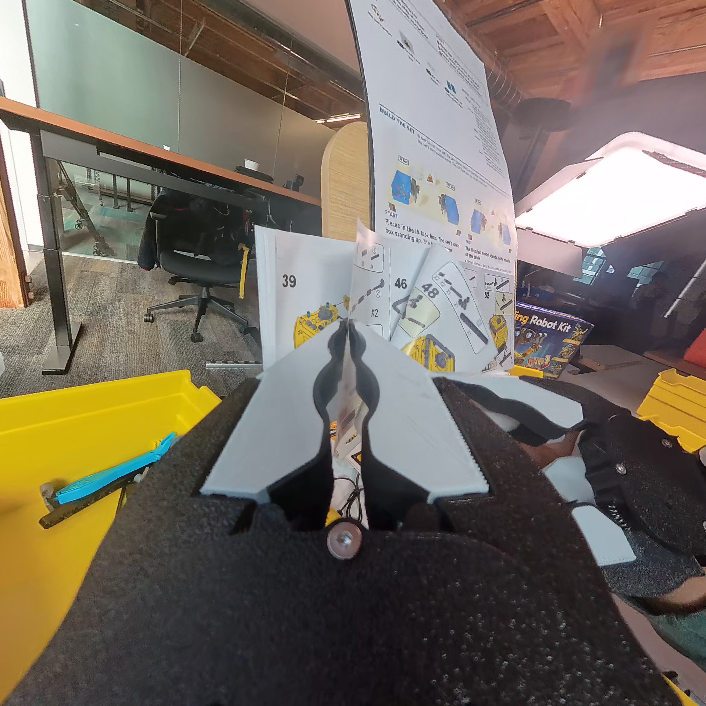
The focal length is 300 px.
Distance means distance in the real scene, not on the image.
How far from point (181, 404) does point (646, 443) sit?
0.39 meters

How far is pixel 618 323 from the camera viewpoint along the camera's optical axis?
344.4cm

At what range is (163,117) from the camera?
8.764ft

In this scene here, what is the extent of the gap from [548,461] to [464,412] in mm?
170

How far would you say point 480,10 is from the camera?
125.26 inches

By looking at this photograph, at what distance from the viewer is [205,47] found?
2.67 m

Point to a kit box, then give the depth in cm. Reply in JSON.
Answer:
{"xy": [546, 336], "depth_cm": 64.6}

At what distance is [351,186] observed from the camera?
0.715ft

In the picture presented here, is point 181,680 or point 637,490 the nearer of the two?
point 181,680

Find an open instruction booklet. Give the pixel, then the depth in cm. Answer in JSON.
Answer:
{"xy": [305, 278], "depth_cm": 18.6}

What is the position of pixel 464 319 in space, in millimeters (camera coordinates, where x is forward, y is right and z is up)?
(270, 102, 31)

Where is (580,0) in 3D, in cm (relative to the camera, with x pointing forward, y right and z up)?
(277.8, 213.6, 330.8)

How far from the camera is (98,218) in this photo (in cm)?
280.5

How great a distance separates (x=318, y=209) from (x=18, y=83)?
8.483ft

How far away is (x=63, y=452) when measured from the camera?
0.834 feet

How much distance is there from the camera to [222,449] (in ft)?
0.24

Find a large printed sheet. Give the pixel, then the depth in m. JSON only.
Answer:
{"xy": [431, 114], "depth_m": 0.291}

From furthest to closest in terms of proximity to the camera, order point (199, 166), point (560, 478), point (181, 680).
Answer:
point (199, 166) > point (560, 478) > point (181, 680)

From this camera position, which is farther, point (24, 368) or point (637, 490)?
point (24, 368)

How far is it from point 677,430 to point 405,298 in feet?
2.33
